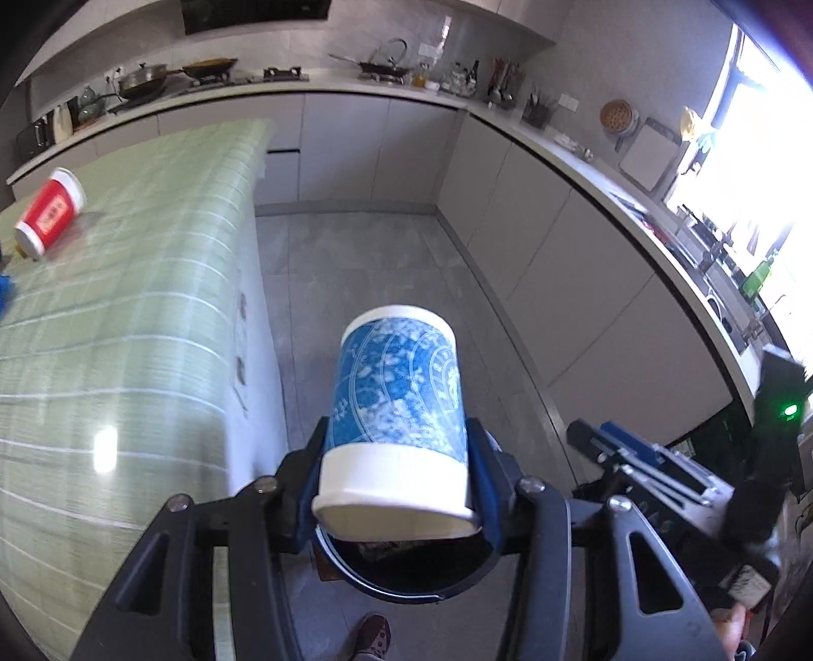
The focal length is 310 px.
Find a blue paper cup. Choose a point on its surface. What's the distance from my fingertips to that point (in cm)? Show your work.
Where the fingertips would meet: at (396, 428), depth: about 13.1 cm
Blue paper cup: at (394, 478), depth: about 7.4 cm
Forward = object depth - fingertip depth = 7.4 - 13.1 = -5.7 cm
Right of the fingertips: about 0.0 cm
Down from the fingertips: about -0.1 cm
Distance = sqrt(forward^2 + right^2 + down^2) = sqrt((-5.7)^2 + 0.0^2 + (-0.1)^2) = 5.7 cm
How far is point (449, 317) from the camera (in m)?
1.41
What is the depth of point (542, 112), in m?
1.34
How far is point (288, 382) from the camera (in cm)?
107.0
